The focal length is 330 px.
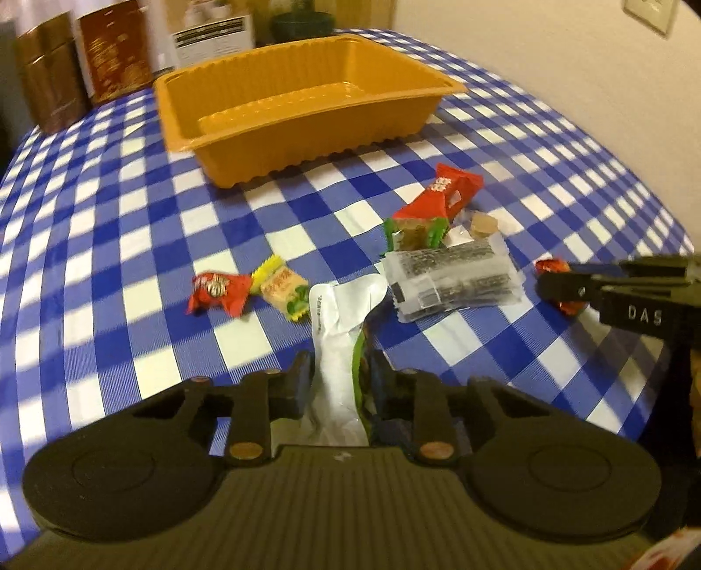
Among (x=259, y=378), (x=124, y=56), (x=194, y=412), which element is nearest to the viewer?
(x=194, y=412)

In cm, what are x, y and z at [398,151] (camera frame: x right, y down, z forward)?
(5.5, -12.3, 30.0)

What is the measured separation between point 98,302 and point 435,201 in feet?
0.824

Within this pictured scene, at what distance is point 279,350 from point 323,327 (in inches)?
1.67

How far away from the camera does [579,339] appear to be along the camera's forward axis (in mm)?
185

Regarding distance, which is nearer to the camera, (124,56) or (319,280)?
(319,280)

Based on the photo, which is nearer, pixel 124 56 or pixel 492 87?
pixel 124 56

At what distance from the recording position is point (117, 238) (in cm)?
21.8

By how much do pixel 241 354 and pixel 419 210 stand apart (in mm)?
155

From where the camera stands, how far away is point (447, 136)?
0.328 m

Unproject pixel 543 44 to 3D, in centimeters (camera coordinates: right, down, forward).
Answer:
(35.5, -40.8, 38.2)

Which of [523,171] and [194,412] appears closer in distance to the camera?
[194,412]

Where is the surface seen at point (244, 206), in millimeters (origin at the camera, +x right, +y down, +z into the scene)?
(-77, -56, 247)

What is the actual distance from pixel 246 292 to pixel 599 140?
0.583 meters

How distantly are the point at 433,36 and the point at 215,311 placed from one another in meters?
0.747

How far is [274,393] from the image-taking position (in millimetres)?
92

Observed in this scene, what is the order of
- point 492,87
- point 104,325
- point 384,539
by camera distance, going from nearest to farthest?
point 384,539 < point 104,325 < point 492,87

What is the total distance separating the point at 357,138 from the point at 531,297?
202 millimetres

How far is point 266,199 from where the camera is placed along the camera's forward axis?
25.2 cm

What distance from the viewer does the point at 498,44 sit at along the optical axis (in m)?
0.459

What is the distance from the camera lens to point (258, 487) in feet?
0.160

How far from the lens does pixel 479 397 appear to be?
80 mm

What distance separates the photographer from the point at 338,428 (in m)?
0.122
